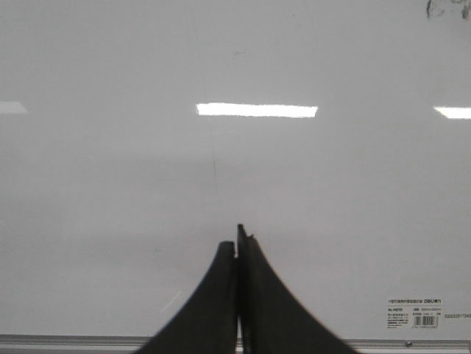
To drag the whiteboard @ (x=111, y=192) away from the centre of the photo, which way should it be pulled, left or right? left
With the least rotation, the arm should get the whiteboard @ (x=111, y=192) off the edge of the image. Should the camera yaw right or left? right
